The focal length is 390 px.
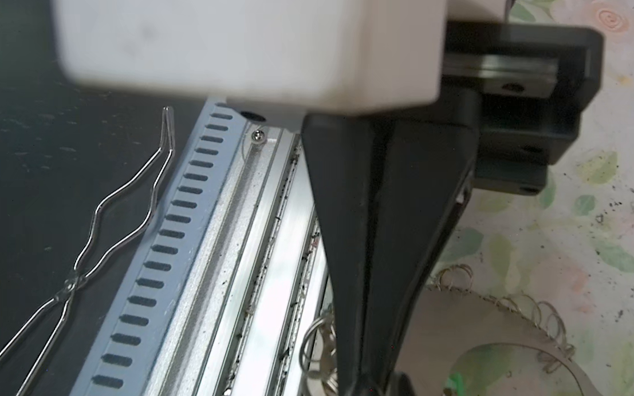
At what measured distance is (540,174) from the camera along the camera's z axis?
0.404ft

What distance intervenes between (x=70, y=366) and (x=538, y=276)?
298 millimetres

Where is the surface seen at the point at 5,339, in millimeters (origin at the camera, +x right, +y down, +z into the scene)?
(-182, 77, 272)

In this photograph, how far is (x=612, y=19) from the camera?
350 millimetres

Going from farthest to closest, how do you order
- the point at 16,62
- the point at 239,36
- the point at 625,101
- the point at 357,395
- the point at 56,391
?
the point at 16,62
the point at 625,101
the point at 56,391
the point at 357,395
the point at 239,36

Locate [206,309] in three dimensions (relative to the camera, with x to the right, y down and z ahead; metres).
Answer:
(-0.067, 0.066, 0.267)

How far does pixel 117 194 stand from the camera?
0.309m

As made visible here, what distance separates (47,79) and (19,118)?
0.039m

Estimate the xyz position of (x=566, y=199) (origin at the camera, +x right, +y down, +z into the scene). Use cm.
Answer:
(19.2, 0.2, 26.9)

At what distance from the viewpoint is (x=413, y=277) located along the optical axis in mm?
99

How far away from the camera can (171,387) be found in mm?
250

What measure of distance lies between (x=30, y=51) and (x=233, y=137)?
0.210m

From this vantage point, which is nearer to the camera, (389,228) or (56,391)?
(389,228)

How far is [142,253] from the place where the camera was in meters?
0.287

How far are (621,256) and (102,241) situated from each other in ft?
1.194

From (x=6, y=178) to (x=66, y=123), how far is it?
0.176 feet

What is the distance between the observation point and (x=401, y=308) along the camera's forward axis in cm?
10.1

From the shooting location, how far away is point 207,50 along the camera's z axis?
0.118 ft

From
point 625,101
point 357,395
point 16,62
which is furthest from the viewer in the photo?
point 16,62

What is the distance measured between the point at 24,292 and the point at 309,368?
18.8 centimetres

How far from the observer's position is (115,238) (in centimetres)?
29.4

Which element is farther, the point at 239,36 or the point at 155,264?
the point at 155,264

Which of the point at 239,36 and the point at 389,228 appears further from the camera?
the point at 389,228
